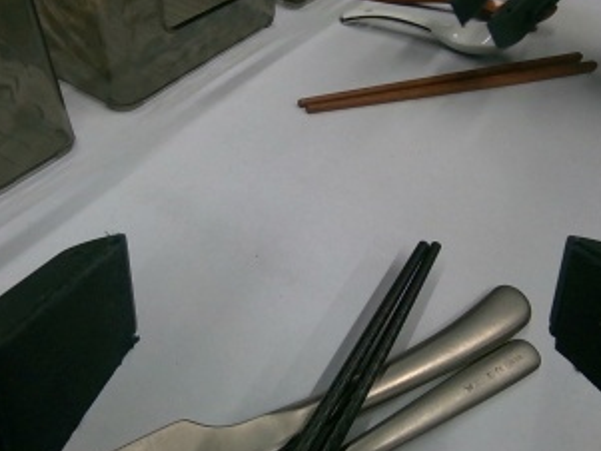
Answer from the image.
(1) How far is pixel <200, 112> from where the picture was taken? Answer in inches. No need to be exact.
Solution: 9 in
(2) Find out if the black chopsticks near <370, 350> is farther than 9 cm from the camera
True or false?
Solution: True
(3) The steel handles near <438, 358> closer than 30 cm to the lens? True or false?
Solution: True
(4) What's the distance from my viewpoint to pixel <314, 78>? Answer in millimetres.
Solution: 272 mm
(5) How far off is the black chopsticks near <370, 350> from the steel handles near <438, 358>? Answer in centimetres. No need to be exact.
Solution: 3 cm
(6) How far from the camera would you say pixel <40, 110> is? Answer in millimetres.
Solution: 178 mm
